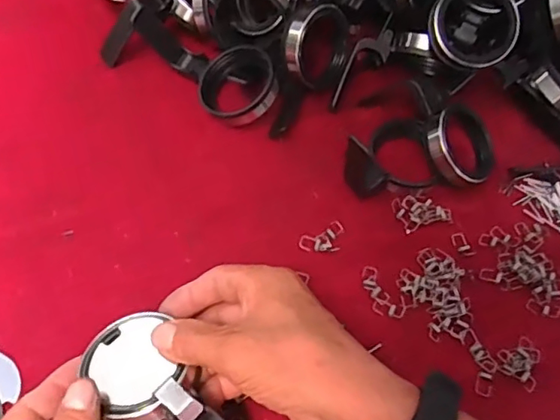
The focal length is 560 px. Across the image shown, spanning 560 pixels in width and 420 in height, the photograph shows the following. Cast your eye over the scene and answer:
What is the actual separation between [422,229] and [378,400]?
0.211 meters

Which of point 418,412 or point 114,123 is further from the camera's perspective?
point 114,123

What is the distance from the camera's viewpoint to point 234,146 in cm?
49.3

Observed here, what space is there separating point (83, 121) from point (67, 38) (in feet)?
0.367

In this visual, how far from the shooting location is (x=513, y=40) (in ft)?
1.505

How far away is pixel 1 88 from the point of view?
1.707ft

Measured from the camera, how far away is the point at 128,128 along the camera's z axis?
0.498 metres

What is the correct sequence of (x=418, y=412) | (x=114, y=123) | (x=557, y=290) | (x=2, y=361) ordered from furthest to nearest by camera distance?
(x=114, y=123) > (x=557, y=290) > (x=2, y=361) > (x=418, y=412)

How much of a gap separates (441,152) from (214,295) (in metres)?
0.221

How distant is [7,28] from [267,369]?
462 millimetres

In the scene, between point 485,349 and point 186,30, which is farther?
point 186,30

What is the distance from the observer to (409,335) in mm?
411

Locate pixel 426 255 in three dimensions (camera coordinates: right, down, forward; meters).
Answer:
(0.118, 0.036, 0.445)

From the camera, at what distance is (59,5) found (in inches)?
22.93

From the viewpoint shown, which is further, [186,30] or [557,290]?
[186,30]

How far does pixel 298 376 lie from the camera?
28.5 cm

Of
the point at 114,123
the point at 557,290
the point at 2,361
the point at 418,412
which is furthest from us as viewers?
the point at 114,123

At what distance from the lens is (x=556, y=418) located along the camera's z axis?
0.393 m

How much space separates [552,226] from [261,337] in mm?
301

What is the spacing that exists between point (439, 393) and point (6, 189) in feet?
1.222

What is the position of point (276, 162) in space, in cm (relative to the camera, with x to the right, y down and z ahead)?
(-0.2, -4.1, 49.1)

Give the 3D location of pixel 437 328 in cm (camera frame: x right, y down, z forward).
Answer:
(11.8, 8.9, 41.3)

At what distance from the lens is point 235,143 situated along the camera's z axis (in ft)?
1.621
